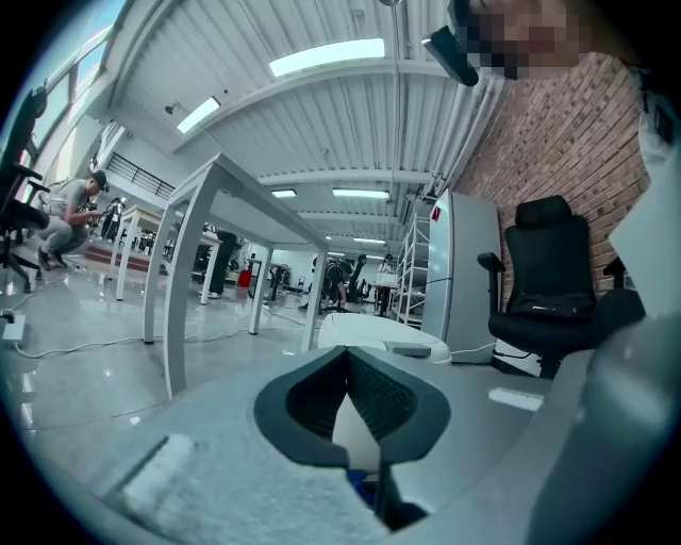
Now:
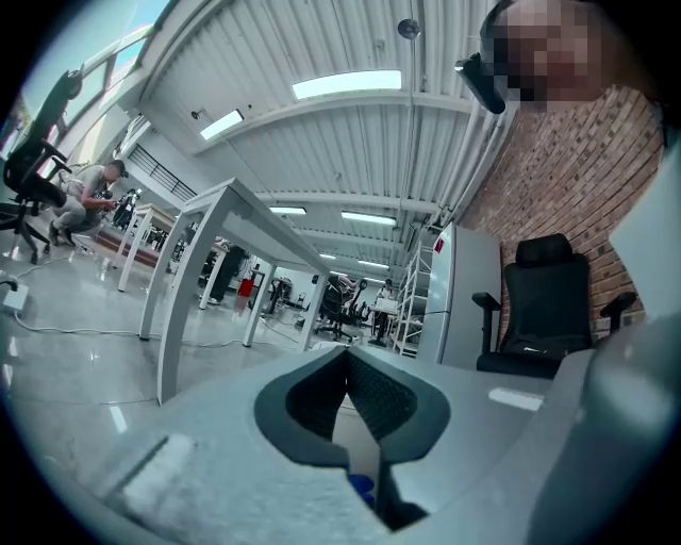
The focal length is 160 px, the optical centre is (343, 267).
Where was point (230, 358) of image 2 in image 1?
[238, 347]
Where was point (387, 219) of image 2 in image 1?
[380, 193]
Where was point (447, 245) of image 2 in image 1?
[444, 213]
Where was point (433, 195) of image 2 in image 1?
[425, 164]
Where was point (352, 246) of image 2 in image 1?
[346, 224]
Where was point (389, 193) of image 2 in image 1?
[380, 165]
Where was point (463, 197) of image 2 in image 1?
[456, 165]
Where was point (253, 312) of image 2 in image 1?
[255, 301]
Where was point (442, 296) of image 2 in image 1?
[442, 267]
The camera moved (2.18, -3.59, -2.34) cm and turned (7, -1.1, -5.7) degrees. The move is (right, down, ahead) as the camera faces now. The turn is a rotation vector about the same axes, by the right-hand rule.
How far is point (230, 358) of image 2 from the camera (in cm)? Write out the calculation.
In image 1: (238, 347)
Lens distortion: too large to triangulate
Estimated depth ≈ 78.3 cm
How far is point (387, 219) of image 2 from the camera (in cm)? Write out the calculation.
In image 1: (380, 193)
Lens distortion: small
Without the rotation = (380, 193) rotated by (-7, 1.1, 5.7) degrees = (387, 219)
Parallax in x = 387 - 387 = 0 px, too small to triangulate
Estimated depth ≈ 313.8 cm
